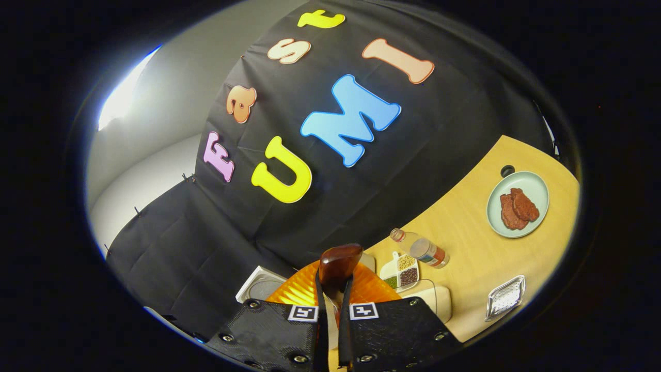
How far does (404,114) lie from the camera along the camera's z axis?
52.6cm

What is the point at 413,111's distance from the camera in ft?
1.66

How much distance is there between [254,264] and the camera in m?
0.96

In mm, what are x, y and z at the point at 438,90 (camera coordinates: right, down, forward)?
(398, -418, 418)

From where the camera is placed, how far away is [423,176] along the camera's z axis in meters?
0.60

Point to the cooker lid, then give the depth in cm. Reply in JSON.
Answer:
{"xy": [261, 284], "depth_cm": 50.1}

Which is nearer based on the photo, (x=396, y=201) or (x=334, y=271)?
(x=334, y=271)

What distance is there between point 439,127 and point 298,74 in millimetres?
644

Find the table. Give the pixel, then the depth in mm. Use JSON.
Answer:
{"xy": [464, 232], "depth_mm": 356}

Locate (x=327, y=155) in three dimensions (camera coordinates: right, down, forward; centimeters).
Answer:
(-1.8, -16.0, 69.7)

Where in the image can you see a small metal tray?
(506, 297)

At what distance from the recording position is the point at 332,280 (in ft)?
0.32

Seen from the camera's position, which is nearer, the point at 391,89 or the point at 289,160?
the point at 391,89

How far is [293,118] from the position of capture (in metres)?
0.67

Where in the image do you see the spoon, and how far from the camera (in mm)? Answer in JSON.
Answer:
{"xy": [338, 263], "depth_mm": 93}

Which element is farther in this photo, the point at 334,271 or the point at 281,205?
the point at 281,205

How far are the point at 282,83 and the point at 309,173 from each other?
0.52m

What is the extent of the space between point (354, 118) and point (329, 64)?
312 millimetres

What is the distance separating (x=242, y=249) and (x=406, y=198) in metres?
1.06

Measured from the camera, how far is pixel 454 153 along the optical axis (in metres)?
0.51

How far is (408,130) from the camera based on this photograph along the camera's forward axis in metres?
0.55
